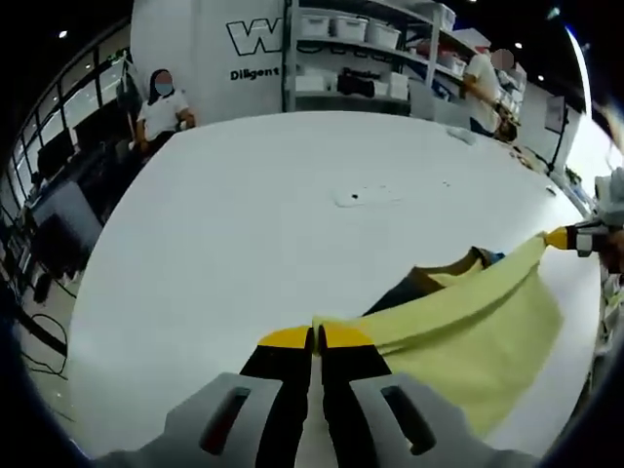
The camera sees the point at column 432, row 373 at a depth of 12.1 cm.
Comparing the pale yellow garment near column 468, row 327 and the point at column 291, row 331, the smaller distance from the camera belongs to the point at column 291, row 331.
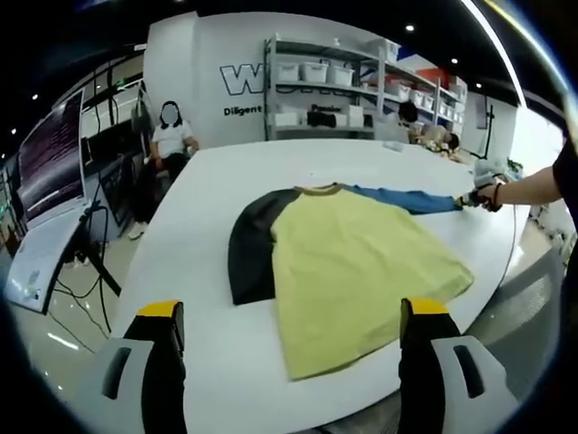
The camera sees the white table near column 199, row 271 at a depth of 27.9 cm.
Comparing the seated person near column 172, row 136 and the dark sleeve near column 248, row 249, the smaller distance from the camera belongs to the dark sleeve.
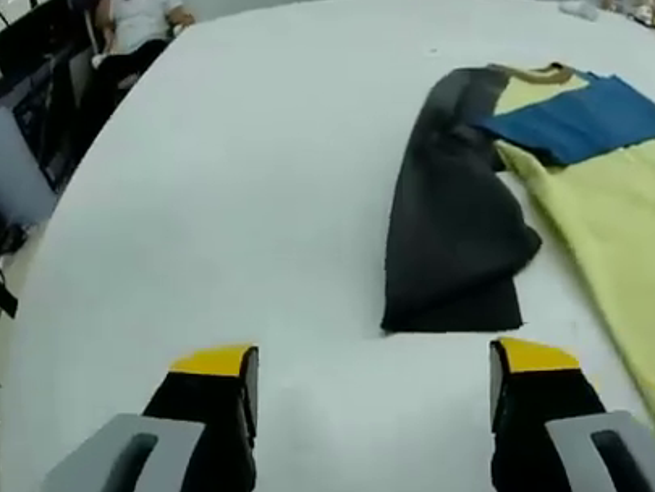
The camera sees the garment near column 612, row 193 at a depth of 19.6 cm.
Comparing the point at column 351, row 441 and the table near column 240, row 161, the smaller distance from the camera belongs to the point at column 351, row 441.
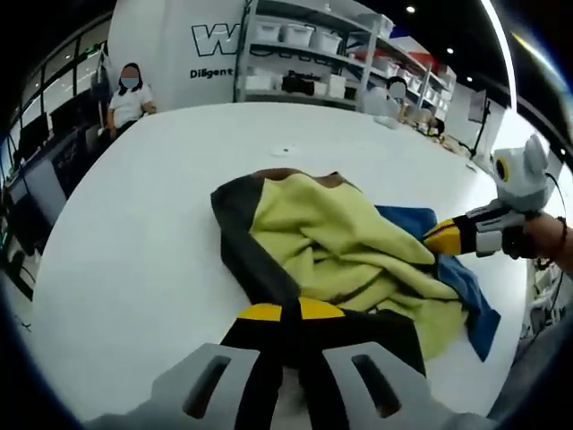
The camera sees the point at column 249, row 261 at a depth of 13.2 cm.
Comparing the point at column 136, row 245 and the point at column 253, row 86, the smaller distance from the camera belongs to the point at column 136, row 245.
